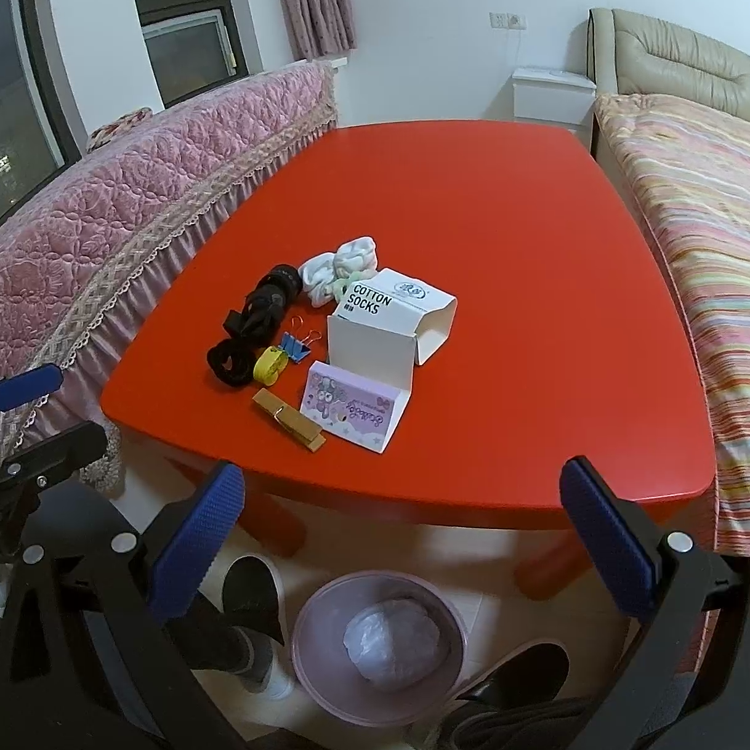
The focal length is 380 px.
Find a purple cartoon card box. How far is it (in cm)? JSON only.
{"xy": [353, 411], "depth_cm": 23.2}
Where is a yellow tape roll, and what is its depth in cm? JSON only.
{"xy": [267, 369], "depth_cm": 26.0}
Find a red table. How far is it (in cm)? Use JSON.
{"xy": [523, 221], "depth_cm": 38.0}
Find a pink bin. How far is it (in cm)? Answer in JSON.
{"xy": [377, 643], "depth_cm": 48.3}
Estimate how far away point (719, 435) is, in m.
0.285
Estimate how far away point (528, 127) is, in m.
0.620
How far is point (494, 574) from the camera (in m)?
0.559
